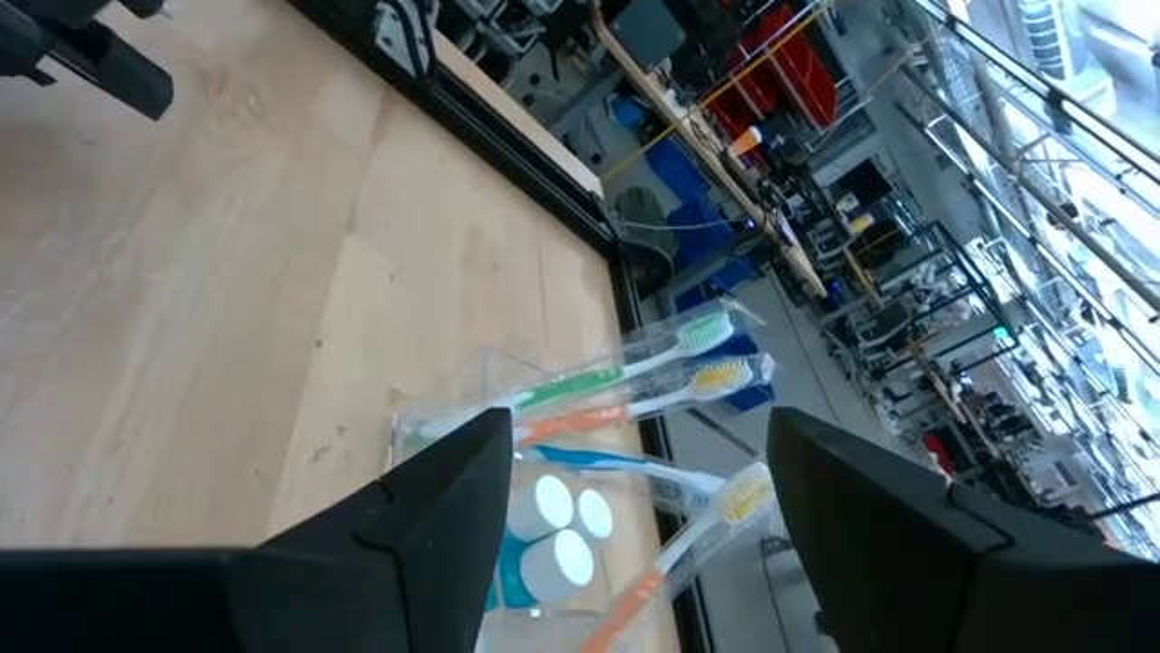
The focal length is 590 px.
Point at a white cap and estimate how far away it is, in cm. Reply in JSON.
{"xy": [593, 510], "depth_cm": 26.0}
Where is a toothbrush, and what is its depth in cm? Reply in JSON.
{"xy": [744, 497], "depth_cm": 24.4}
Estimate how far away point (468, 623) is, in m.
0.08
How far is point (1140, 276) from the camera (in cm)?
399.9
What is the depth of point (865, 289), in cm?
457.2
